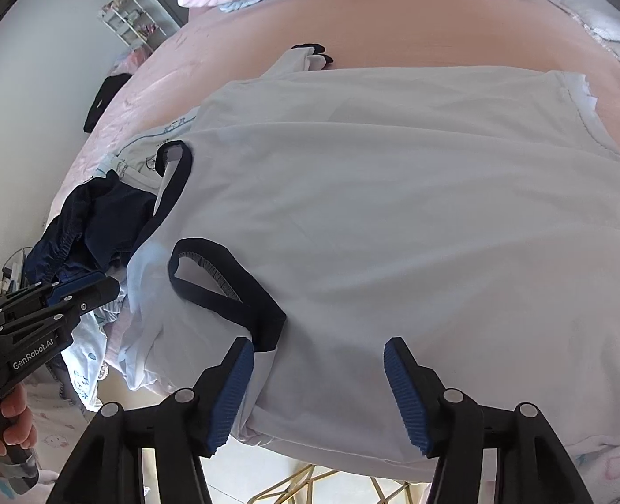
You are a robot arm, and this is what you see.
Q: farther from camera: the surface at (x=369, y=212) than the surface at (x=492, y=471)? (Y/N)
A: Y.
Q: Which lies at the greater depth: the surface at (x=531, y=344) or the surface at (x=390, y=66)? Reply in plain English.
A: That would be the surface at (x=390, y=66).
Q: How much distance separates the camera from the surface at (x=226, y=296) in cm? No need to be exact. Reply in plain English.
A: Its depth is about 15cm.
Q: Could you estimate how far the surface at (x=492, y=412) is from the camera in cm? No need to be exact. Reply in plain English.
A: Somewhere near 6cm.
Q: Depth to the surface at (x=255, y=376), please. (Unit: cm) No need to be exact. Reply in plain English.
A: About 14cm.
Q: How far do you reckon the surface at (x=492, y=471) is from the surface at (x=226, y=296) in cm? No need to be exact. Reply in plain English.
A: Straight line: 18cm.
Q: Distance, the surface at (x=369, y=212) to the surface at (x=531, y=344) in cm? No need to be exact. Reply in plain English.
A: Close to 13cm.
Q: Find the distance between the surface at (x=255, y=376) and the surface at (x=492, y=412). (Unit: cm) No need to be exact. Reply in plain English.
A: I'd say 12cm.
